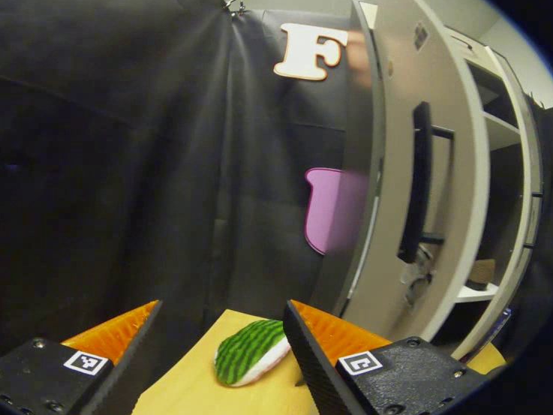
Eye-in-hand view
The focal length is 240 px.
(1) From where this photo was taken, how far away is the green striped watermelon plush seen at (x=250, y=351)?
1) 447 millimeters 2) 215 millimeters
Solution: 1)
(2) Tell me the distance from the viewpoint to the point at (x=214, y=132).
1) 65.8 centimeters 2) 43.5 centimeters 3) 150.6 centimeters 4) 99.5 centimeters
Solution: 1)
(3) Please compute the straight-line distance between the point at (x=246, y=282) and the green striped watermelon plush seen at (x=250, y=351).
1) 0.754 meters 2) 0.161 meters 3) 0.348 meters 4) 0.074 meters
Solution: 3)
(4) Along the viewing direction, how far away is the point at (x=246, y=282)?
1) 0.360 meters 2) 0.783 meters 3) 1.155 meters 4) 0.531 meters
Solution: 2)
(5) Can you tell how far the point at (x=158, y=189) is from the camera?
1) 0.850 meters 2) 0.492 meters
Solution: 2)
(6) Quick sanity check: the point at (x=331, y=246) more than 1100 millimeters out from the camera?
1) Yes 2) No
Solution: 2)
